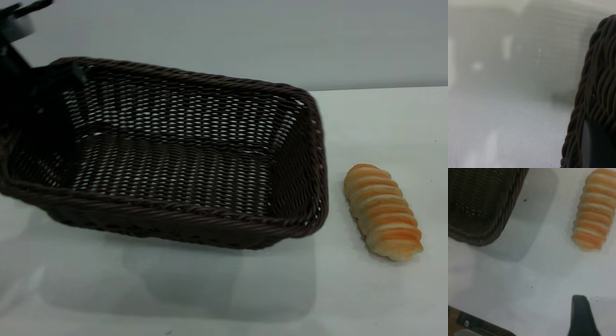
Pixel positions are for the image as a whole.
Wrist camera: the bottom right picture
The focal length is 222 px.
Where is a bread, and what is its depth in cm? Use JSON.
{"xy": [596, 209], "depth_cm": 37.4}
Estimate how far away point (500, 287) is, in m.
0.419
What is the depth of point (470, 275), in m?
0.436
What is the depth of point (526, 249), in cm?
42.6
